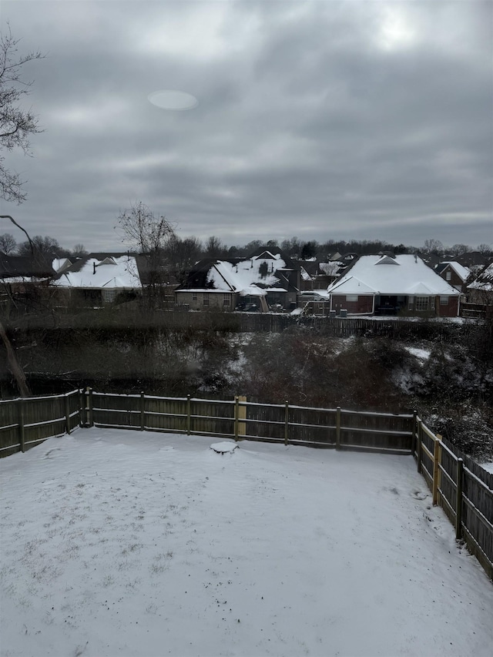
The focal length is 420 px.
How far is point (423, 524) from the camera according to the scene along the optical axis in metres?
7.54

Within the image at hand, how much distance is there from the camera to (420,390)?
21562mm

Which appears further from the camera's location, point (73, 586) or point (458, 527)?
point (458, 527)

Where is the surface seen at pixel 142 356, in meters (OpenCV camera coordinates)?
(-5.27, 1.45, 21.50)

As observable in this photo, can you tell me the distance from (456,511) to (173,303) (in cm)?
2118

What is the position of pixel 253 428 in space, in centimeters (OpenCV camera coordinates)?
(18, 280, 1184)

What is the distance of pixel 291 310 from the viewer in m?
37.2

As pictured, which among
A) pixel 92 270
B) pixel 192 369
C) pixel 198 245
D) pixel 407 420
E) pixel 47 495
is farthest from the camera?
pixel 198 245

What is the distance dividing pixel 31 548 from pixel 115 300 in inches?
872

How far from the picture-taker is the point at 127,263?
3338 cm

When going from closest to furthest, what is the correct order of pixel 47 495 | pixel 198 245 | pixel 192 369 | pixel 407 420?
1. pixel 47 495
2. pixel 407 420
3. pixel 192 369
4. pixel 198 245

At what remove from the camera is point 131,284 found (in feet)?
105

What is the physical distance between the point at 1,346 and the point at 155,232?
928 cm

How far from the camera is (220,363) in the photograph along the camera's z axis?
2262 centimetres

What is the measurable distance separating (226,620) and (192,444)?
264 inches

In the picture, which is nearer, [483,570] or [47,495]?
[483,570]

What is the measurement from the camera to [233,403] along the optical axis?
11.8 m

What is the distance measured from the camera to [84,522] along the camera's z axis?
22.3 feet

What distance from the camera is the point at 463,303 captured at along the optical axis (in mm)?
37344

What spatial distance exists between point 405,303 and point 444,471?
25.9 metres

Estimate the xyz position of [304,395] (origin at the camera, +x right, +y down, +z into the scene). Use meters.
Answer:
(2.85, 3.28, 20.72)

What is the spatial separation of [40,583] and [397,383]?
19550 mm

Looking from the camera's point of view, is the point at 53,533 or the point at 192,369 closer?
the point at 53,533
